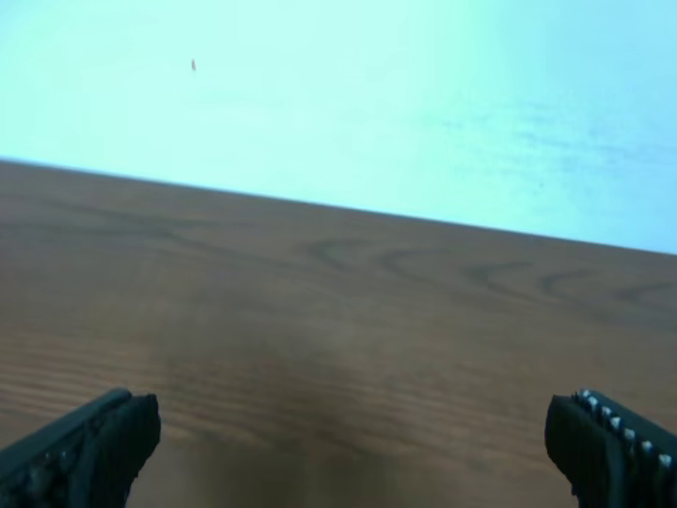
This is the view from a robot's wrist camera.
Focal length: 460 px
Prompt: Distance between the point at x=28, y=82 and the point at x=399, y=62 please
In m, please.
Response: 0.446 metres

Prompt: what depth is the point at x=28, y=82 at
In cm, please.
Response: 56.4 centimetres

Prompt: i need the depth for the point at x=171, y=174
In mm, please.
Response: 629 millimetres

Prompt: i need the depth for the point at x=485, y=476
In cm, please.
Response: 37.1 centimetres

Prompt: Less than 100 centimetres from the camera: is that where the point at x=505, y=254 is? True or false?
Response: true

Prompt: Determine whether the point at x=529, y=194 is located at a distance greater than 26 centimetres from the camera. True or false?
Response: true

